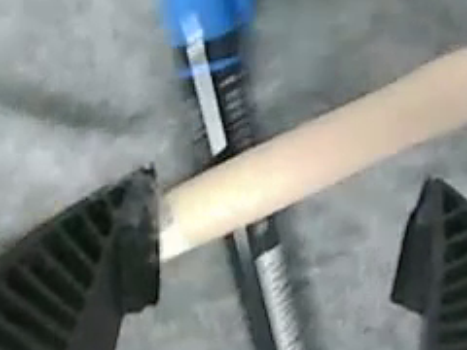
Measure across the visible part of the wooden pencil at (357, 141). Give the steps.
True span ≈ 1.0 cm
Opposite edges: (342, 108), (369, 166)
Span in the image = √((369 − 342)² + (166 − 108)²) = 64 px
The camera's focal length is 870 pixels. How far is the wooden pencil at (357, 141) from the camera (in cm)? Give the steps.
Distance = focal length × true span / span in the image = 870 × 1.0 / 64 = 13.6 cm
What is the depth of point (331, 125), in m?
0.143
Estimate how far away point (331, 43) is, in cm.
15.9
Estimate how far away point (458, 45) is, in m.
0.157
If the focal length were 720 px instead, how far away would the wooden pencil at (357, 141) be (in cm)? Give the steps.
Distance = focal length × true span / span in the image = 720 × 1.0 / 64 = 11.2 cm
